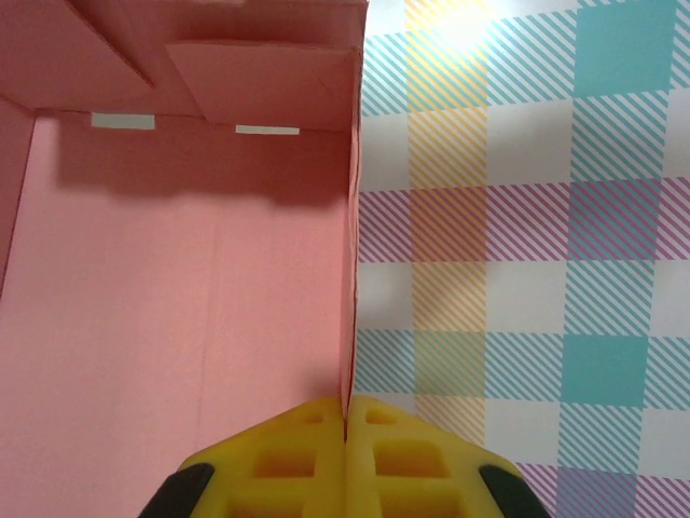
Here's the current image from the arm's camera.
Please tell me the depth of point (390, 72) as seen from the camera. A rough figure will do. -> 0.48 metres
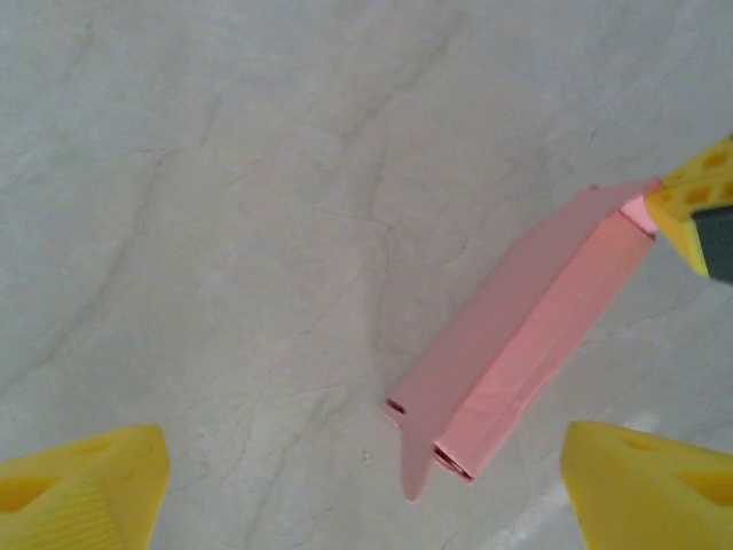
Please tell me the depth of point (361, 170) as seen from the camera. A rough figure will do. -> 0.34 metres
